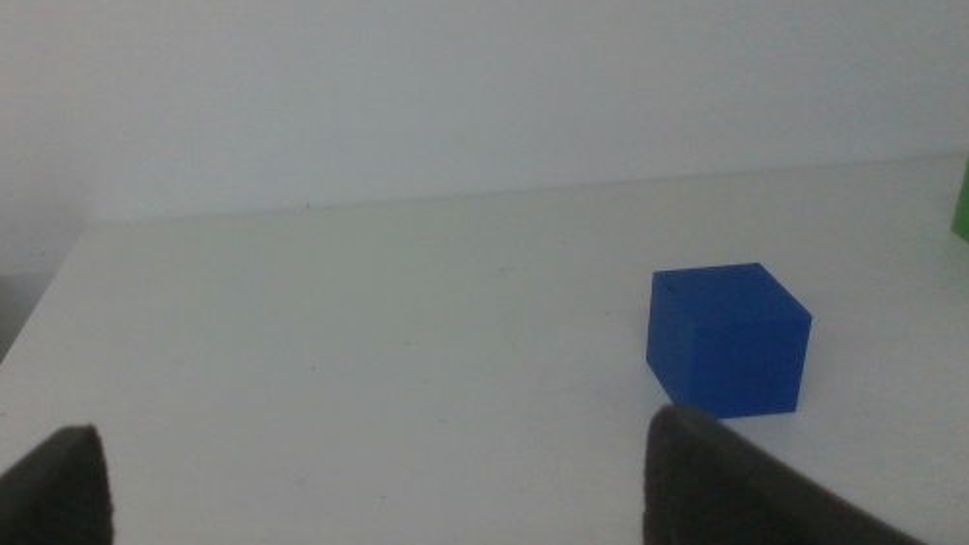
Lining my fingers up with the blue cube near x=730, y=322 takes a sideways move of 15 centimetres right.
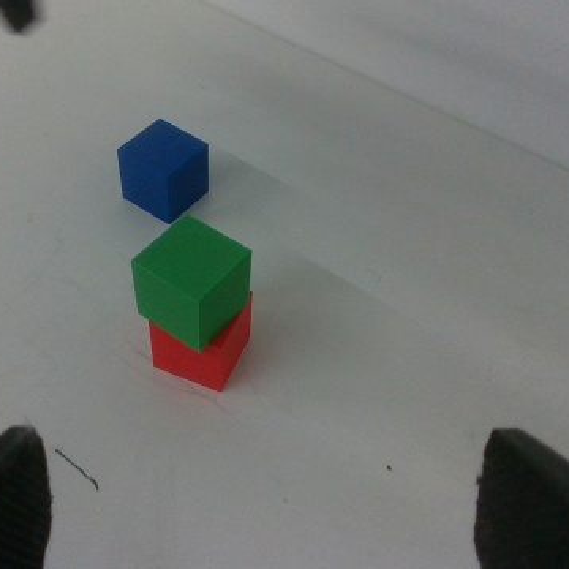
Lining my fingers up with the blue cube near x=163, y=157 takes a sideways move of 6 centimetres left.
